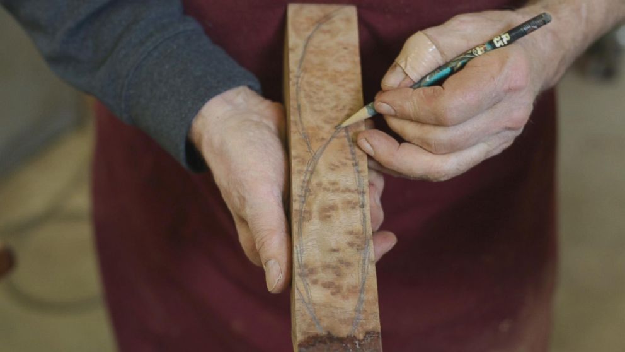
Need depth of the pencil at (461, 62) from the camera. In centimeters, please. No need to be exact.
Looks like 70 cm.
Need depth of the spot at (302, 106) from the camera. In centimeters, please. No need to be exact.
Looks like 72 cm.
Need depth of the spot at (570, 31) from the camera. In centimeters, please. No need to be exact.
Looks like 76 cm.
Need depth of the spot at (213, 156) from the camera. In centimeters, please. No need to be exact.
Looks like 74 cm.
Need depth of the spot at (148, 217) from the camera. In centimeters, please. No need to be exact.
Looks like 92 cm.
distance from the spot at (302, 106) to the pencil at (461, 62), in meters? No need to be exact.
Roughly 0.11 m.
